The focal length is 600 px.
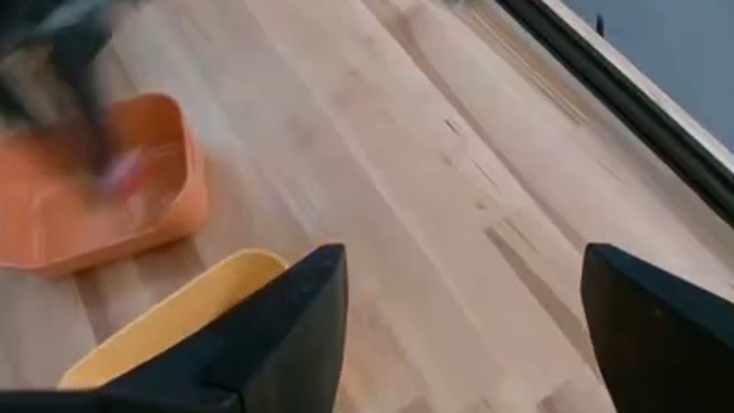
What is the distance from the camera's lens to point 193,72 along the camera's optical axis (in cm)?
53.7

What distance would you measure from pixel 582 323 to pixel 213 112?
1.107ft

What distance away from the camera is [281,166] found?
1.569 feet

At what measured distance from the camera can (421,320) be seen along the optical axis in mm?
407

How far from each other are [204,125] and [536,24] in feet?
0.961

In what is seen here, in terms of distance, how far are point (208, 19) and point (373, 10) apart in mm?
158

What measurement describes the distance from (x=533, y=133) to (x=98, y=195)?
34.7cm

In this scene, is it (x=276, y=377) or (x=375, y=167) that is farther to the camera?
(x=375, y=167)

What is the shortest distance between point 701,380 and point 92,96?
0.283 meters

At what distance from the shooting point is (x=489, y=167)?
0.447 meters

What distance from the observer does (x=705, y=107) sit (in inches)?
58.09

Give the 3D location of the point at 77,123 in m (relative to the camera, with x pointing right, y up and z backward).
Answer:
(-0.134, 0.039, -0.287)

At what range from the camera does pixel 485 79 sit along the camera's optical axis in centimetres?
48.3

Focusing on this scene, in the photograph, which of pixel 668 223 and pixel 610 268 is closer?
pixel 610 268

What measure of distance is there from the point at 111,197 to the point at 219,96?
0.119 meters

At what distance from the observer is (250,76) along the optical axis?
525 mm

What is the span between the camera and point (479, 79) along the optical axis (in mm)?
484

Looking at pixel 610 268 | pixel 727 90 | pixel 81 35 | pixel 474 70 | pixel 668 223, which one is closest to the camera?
pixel 610 268

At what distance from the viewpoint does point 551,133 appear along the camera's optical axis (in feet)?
1.481

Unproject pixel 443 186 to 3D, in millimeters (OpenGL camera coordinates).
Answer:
(58, 16, -448)

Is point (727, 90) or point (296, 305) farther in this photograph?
point (727, 90)

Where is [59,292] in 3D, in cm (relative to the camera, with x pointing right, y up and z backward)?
(-22.4, -6.2, -46.0)

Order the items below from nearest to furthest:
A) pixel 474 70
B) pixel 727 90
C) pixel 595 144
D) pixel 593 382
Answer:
pixel 593 382 < pixel 595 144 < pixel 474 70 < pixel 727 90
